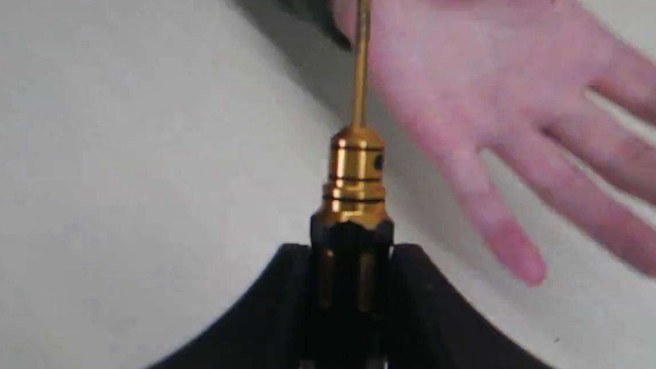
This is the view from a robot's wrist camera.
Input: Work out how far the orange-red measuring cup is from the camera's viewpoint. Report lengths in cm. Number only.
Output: No orange-red measuring cup in this image.
Input: Tell me the distance from the viewpoint to pixel <645, 115>. Report lengths in cm. Number only.
Output: 19.4
Input: Tell me how far into the scene the screwdriver sits, measured from the camera. Report lengths in cm. Number only.
Output: 11.2
